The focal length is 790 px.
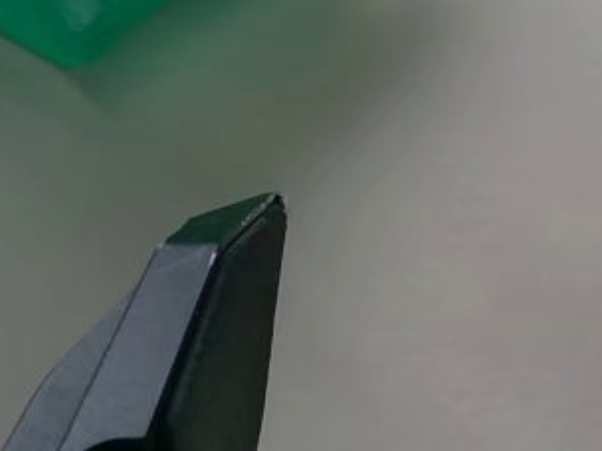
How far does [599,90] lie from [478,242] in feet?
0.171

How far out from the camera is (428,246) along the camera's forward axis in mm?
153

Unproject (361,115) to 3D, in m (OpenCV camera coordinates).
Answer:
(0.014, -0.025, 0.175)

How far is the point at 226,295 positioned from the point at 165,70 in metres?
0.120

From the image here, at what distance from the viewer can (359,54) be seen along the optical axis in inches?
7.31

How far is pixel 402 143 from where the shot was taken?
169 mm

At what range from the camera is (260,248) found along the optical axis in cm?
9.1

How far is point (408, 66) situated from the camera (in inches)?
7.17

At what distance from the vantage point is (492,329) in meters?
0.140

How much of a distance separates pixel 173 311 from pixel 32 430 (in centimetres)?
1.4

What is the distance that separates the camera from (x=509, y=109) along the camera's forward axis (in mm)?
172

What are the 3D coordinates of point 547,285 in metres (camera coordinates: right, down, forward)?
(0.047, 0.012, 0.144)

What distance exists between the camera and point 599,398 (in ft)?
0.422

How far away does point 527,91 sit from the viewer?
0.174 m

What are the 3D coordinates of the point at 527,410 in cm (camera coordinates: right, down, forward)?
(3.8, 3.1, 13.0)

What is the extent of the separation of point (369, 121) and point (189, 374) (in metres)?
0.114
